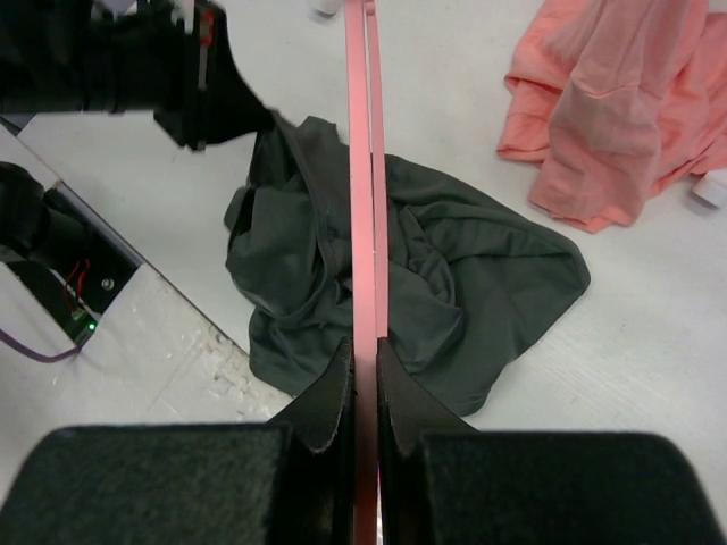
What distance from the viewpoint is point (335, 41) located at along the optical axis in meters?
0.556

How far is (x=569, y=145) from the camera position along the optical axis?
14.63 inches

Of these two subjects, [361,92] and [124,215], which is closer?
[361,92]

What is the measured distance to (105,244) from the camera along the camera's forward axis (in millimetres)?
541

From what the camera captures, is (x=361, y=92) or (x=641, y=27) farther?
(x=641, y=27)

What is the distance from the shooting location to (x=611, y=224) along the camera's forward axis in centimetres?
41.9

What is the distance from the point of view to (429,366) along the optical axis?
16.33 inches

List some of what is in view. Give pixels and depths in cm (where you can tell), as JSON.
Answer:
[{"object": "hanger", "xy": [364, 170]}, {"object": "t-shirt", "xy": [477, 261], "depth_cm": 42.5}, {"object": "table", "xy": [500, 74], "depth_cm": 48.9}]

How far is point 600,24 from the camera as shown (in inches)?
9.89

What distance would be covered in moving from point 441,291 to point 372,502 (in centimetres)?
31.9

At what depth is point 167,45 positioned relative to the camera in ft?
0.906

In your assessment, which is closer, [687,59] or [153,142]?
[687,59]

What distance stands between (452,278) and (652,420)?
8.06 inches

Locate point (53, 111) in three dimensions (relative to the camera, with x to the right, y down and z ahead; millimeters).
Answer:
(-190, -100, 263)

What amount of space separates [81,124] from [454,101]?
20.49 inches

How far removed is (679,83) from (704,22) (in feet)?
0.220

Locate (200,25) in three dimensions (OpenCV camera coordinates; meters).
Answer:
(-0.107, -0.158, 0.274)

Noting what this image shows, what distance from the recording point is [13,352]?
0.539m
